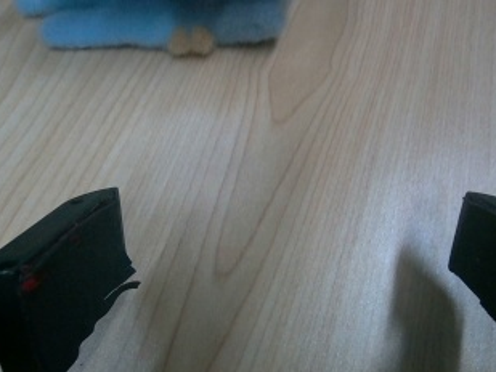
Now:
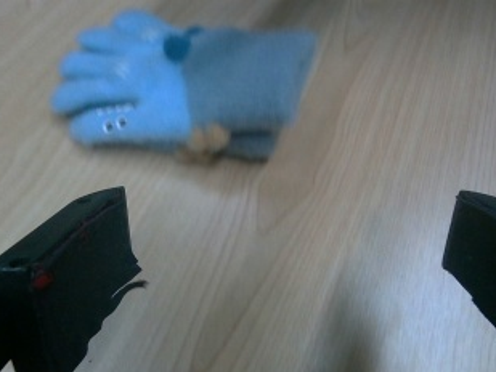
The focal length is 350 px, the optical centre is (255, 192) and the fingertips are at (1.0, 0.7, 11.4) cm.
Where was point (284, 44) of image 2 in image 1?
out of view
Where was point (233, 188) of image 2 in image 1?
[238, 83]
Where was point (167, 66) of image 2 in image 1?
out of view
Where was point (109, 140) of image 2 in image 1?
[86, 45]
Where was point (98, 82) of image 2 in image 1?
out of view
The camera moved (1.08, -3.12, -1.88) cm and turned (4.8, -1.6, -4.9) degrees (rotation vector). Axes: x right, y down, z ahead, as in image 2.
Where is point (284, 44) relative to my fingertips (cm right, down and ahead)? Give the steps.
Same point in image 1: out of view, so can't triangulate
Depth by eye: about 15.4 cm
Right of the camera = (x - centre x) * depth / focal length = (284 - 255) * 15.4 / 350 = 1.3 cm
Down from the camera = (y - centre y) * depth / focal length = (44 - 192) * 15.4 / 350 = -6.5 cm
From the fingertips = (right, down, depth) - fingertips = (1.3, -6.5, 15.4) - (1.0, 0.7, 11.4) = (0.3, -7.2, 4.0) cm
If I closed now, would that point be between the fingertips? no
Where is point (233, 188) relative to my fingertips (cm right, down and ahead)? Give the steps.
Same point in image 1: (238, 83)
Lens distortion: small
Corrected for the turn = (238, 83) rotated by (-4.8, 1.6, 4.9) degrees = (256, 114)
Disparity in y = 114 - 188 = -74 px
Pixels from centre = 114 - 192 = -78 px
Depth = (focal length * move down - pixels from centre * move ahead) / disparity = (350 * (-3.12) - (-78) * (-1.88)) / (-74) = (-1092 - 146.64) / (-74) = -1238.64 / (-74) = 16.7 cm
Right of the camera = (x - centre x) * depth / focal length = (233 - 255) * 16.7 / 350 = -1.0 cm
Down from the camera = (y - centre y) * depth / focal length = (188 - 192) * 16.7 / 350 = -0.2 cm
From the fingertips = (right, down, depth) - fingertips = (-1.0, -0.2, 16.7) - (1.0, 0.7, 11.4) = (-2.0, -0.9, 5.3) cm
If I closed now, would that point be between the fingertips? no
